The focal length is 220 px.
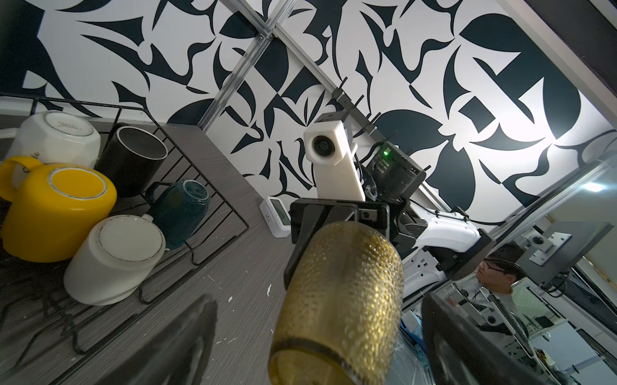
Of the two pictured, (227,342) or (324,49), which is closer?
(227,342)

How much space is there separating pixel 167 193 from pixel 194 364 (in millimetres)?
358

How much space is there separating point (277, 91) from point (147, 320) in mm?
718

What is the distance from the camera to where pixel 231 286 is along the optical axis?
0.47 m

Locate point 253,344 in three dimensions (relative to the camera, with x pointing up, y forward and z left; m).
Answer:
(-0.292, 0.419, 0.124)

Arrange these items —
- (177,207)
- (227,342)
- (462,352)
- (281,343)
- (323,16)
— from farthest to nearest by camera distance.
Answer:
(323,16), (227,342), (177,207), (281,343), (462,352)

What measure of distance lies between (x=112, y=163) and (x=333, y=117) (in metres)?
0.41

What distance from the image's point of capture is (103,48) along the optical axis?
1.497ft

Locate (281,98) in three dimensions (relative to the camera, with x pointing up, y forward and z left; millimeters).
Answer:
(302, 810, 133)

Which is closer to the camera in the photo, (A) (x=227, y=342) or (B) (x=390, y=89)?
(A) (x=227, y=342)

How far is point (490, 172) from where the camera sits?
706 mm

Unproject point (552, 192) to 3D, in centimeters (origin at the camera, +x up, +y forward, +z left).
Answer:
(-2.6, 66.4, -73.1)

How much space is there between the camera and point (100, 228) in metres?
0.27

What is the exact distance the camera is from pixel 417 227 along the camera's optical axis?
0.32 meters

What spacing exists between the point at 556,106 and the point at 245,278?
992 mm

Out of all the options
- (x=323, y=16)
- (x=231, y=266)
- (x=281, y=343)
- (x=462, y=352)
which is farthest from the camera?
(x=323, y=16)

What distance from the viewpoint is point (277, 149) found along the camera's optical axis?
2.779 ft

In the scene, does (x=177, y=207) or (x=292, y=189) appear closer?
(x=177, y=207)

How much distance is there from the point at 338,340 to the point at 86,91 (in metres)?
0.71

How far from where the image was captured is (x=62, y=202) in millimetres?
243

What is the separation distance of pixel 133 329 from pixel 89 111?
502 mm

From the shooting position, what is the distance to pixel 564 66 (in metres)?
0.62

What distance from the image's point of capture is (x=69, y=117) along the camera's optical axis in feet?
0.99
